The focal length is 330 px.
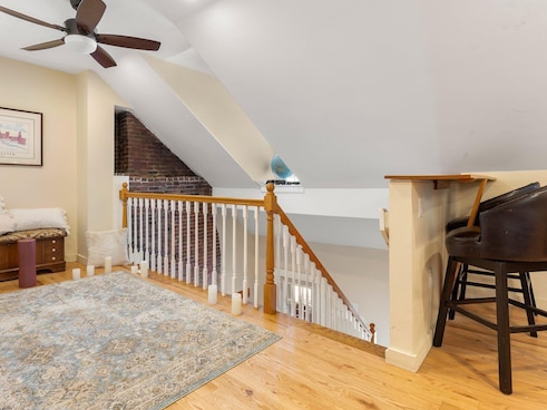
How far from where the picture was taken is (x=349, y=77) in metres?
2.84

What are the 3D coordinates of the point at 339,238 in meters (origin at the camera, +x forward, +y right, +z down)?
(5.39, 1.04, 0.54)

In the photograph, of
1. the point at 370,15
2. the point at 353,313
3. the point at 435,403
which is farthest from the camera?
the point at 353,313

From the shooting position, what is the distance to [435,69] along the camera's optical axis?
8.30ft

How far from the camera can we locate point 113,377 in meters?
1.80

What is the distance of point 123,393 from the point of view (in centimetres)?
166

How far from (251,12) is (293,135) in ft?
4.59

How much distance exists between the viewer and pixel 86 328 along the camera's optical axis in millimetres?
2352

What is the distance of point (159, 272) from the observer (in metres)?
3.89

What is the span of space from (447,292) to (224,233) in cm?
193

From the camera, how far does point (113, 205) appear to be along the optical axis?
4.43 meters

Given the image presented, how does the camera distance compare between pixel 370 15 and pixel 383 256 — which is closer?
pixel 370 15

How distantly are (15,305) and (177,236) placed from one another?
101 inches

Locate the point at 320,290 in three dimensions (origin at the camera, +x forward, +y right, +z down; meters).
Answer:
(3.32, 0.45, 0.85)

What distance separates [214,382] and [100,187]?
136 inches

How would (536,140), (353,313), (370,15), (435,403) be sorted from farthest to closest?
(353,313), (536,140), (370,15), (435,403)

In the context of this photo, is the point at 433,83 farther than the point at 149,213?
No

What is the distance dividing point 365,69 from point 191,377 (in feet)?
8.44

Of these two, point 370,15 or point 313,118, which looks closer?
point 370,15

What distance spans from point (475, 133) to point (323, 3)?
1649 millimetres

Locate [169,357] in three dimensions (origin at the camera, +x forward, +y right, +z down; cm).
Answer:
(203, -66, 96)

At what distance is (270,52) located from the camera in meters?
2.89

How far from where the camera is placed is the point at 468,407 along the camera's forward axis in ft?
5.66
